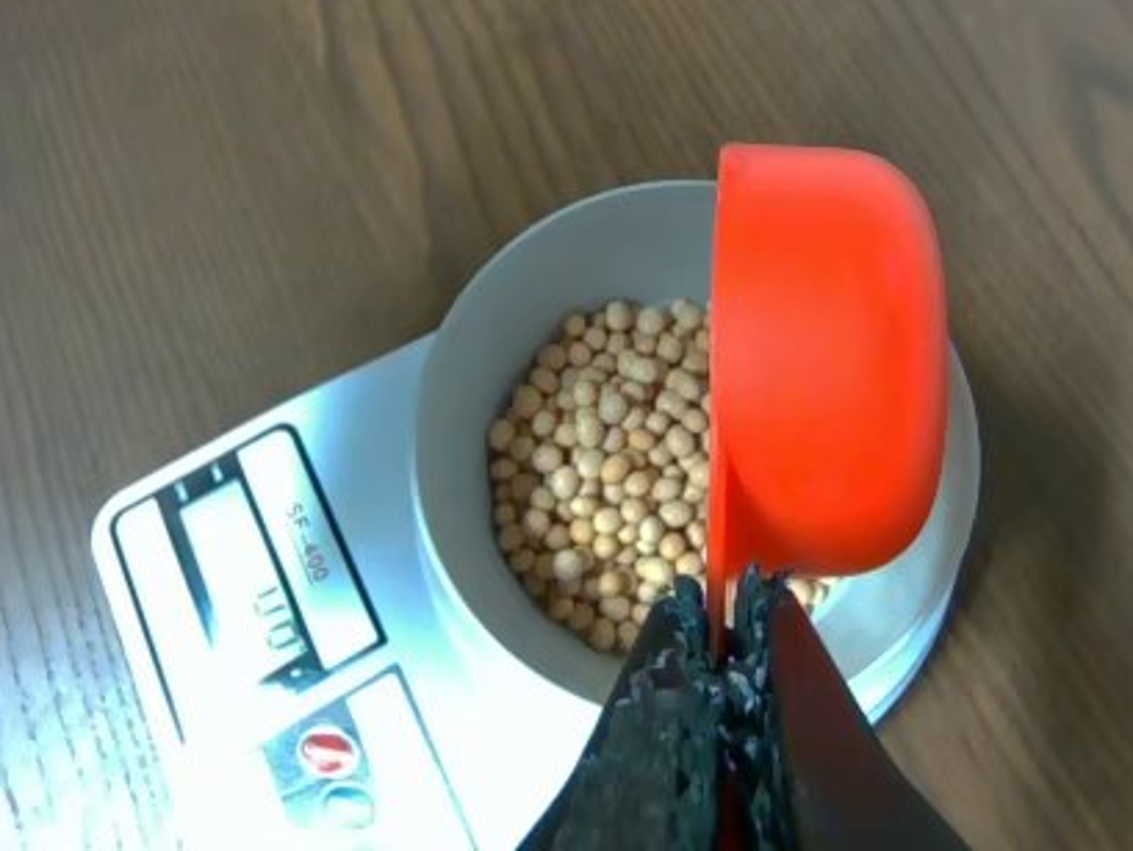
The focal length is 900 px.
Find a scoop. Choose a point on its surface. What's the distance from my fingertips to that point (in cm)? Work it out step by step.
Where the fingertips would meet: at (696, 678), depth ≈ 9.5 cm
Scoop: at (826, 250), depth ≈ 10.3 cm
Ahead = object depth - fingertip depth = 10.3 - 9.5 = 0.8 cm
Right of the fingertips ≈ 1.5 cm
Down from the fingertips ≈ -4.6 cm
Total distance = √(ahead² + right² + down²) = √(0.8² + 1.5² + (-4.6)²) = 4.9 cm
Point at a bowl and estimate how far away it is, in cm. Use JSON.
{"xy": [624, 245], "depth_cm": 22.0}
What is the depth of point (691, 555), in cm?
21.2
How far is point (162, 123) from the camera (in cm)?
30.5
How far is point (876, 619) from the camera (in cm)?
19.4
